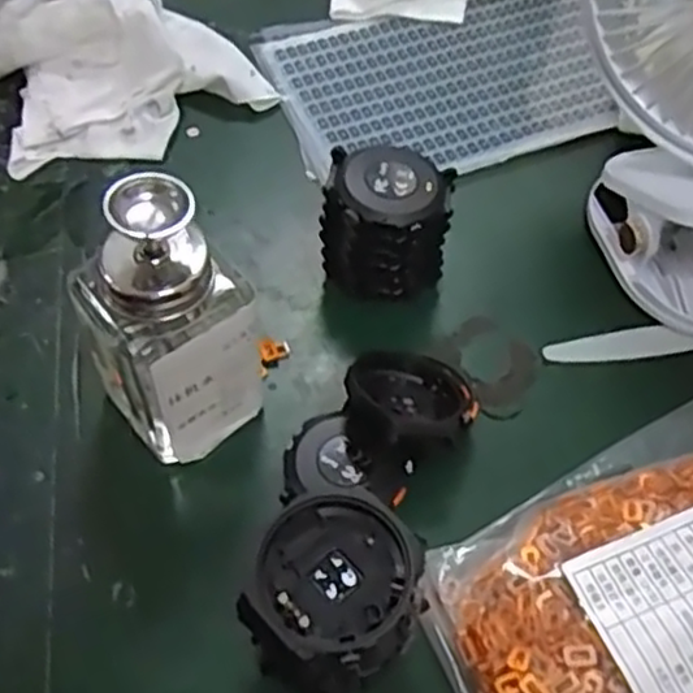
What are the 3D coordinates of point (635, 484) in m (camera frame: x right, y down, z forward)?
(0.111, 0.053, 0.325)

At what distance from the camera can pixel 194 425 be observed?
31.9 centimetres

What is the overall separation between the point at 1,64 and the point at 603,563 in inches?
14.94

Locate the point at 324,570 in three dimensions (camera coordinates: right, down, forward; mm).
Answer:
(-7, 68, 255)

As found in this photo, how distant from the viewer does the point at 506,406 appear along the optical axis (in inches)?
14.20

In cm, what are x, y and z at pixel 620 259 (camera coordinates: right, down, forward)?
(12.8, -4.1, 39.5)

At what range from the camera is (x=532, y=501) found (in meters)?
0.331

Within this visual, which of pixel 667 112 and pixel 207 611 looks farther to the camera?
pixel 667 112

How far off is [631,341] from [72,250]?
0.856ft

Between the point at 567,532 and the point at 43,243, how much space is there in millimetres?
267

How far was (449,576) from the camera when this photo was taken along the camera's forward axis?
31.2 centimetres

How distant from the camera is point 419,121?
1.465 ft

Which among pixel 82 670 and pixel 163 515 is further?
pixel 163 515

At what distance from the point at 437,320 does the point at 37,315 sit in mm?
181

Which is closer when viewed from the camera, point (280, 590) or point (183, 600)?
point (280, 590)

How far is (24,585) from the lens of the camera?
1.007 ft

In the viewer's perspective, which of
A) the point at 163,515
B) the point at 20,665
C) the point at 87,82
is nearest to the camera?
the point at 20,665

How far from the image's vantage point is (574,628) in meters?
0.289

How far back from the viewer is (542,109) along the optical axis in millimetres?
456

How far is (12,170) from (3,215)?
0.026m

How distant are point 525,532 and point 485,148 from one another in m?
0.211

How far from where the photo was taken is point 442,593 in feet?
1.019

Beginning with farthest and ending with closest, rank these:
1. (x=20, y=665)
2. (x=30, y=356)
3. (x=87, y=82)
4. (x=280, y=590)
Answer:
(x=87, y=82)
(x=30, y=356)
(x=20, y=665)
(x=280, y=590)
